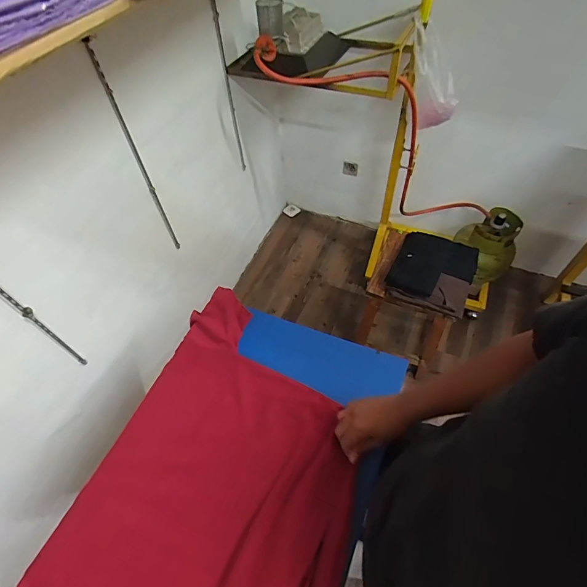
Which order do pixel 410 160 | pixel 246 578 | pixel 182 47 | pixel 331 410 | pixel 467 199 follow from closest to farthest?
1. pixel 246 578
2. pixel 331 410
3. pixel 182 47
4. pixel 410 160
5. pixel 467 199

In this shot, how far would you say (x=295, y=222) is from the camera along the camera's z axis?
2.12 m

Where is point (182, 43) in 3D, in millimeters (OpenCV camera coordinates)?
(-344, -773, 1155)

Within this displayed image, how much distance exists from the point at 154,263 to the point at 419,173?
3.646 ft

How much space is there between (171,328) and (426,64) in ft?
4.19

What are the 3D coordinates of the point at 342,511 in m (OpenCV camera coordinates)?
(0.079, 0.353, 0.604)

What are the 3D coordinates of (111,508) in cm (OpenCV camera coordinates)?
(-31.8, 37.5, 65.1)

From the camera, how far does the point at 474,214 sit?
5.770 feet

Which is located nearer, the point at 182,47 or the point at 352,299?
the point at 182,47

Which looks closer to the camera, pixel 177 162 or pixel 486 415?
pixel 486 415

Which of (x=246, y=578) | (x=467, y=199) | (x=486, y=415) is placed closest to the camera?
(x=486, y=415)

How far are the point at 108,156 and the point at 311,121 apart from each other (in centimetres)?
101.0

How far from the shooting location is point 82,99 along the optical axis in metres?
0.90

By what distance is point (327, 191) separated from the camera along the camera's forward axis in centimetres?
204.1

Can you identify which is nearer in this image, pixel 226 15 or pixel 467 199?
pixel 226 15

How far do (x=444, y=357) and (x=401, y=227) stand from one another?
2.304 feet

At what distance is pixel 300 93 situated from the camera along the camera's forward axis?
5.082ft

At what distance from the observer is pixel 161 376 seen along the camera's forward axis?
810mm

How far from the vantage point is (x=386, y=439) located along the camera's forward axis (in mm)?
611

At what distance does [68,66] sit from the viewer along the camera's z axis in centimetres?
83.9

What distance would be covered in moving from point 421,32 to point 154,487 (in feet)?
4.47

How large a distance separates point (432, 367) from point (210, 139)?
1.29 m

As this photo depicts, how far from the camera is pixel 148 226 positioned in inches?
48.83
